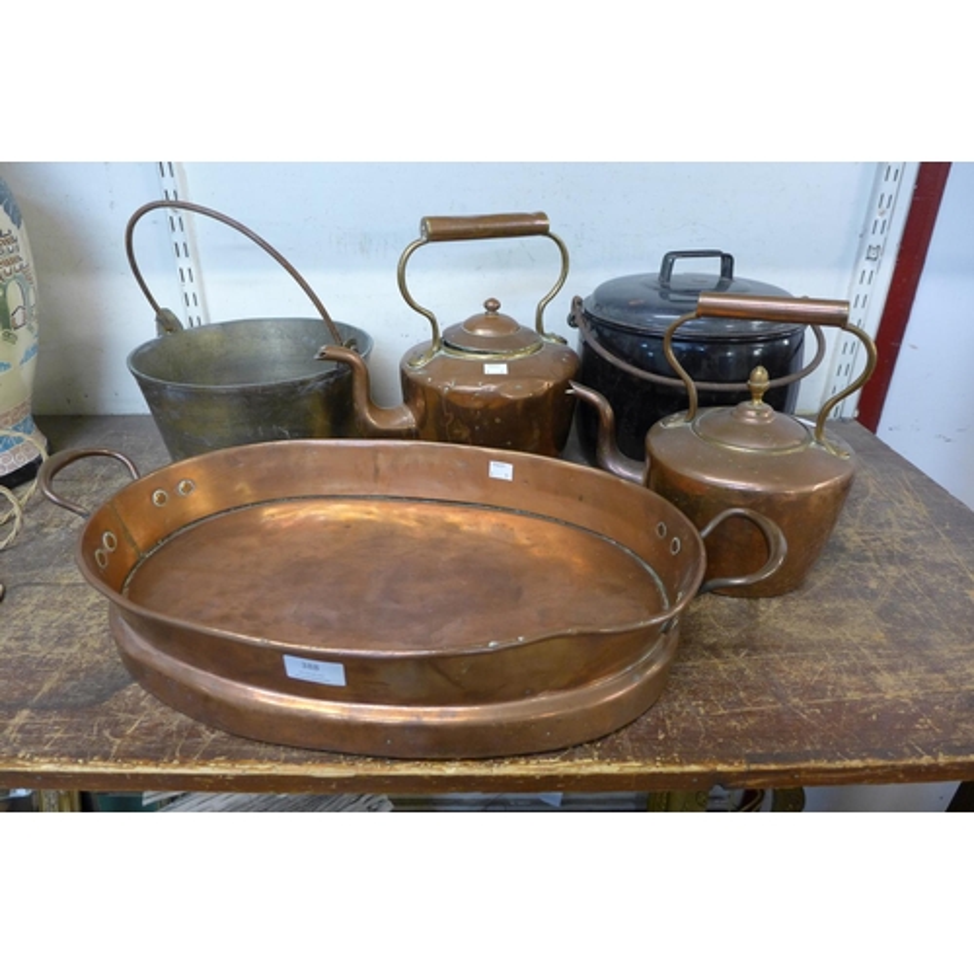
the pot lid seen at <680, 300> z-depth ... 113.2 cm
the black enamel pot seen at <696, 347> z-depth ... 111.1 cm
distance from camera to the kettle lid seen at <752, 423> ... 100.2 cm
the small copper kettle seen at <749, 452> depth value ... 98.6 cm
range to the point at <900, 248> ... 131.0 cm
